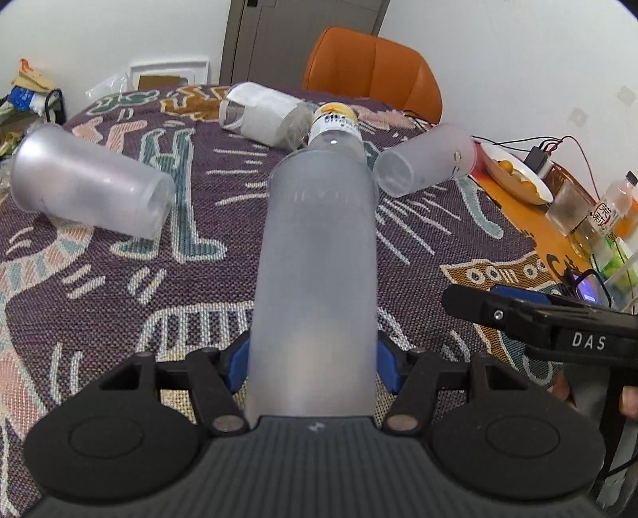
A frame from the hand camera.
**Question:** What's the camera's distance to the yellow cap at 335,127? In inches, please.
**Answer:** approx. 11 inches

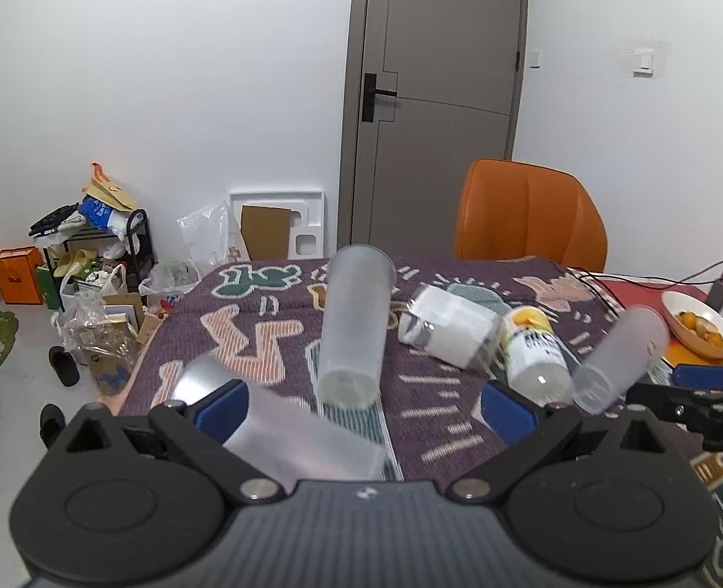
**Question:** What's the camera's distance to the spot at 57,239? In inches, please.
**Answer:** approx. 53 inches

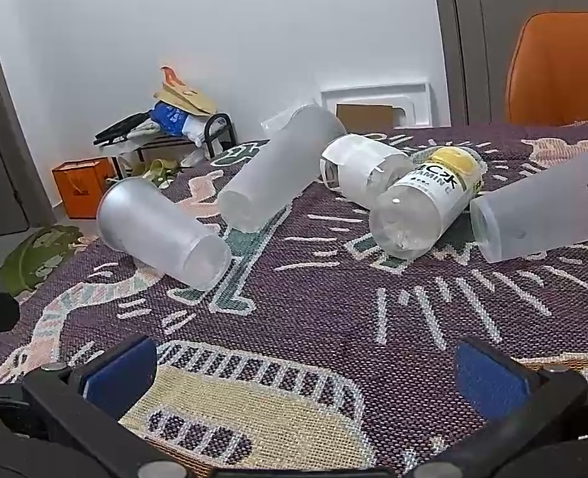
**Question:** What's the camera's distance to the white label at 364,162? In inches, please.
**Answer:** approx. 18 inches

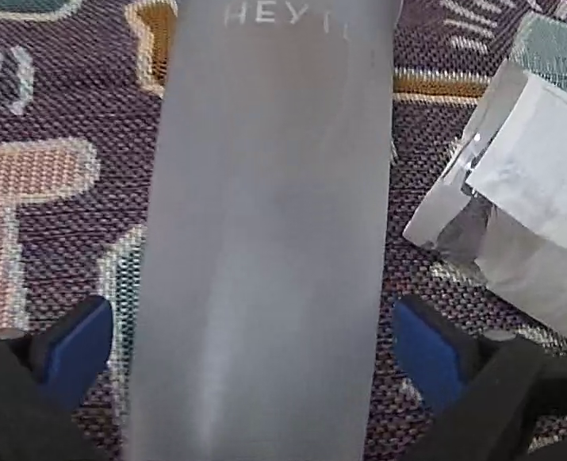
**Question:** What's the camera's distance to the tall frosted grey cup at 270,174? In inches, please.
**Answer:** approx. 5 inches

